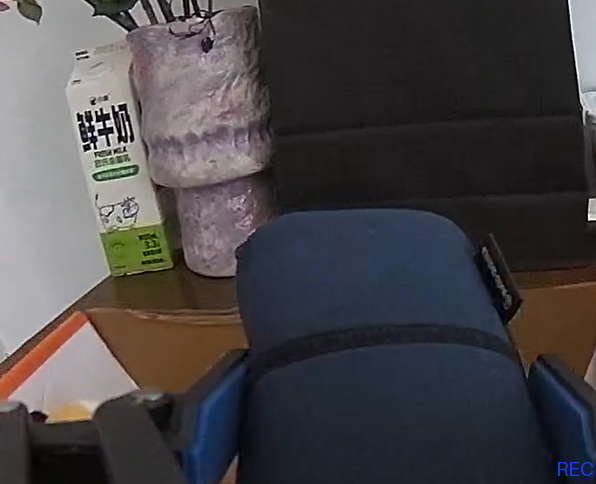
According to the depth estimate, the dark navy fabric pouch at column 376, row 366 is 120 millimeters from the camera.
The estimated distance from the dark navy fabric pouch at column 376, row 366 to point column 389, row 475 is 23 millimeters.
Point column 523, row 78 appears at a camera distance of 472 millimeters.
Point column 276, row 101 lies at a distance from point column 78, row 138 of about 224 millimeters.
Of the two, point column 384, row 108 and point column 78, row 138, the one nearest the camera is point column 384, row 108.
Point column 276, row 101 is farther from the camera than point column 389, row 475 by 451 millimeters.
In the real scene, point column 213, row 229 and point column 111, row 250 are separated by 131 millimeters, point to point.
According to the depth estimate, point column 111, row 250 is 684 millimeters from the camera.
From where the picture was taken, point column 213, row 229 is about 627 millimeters away.
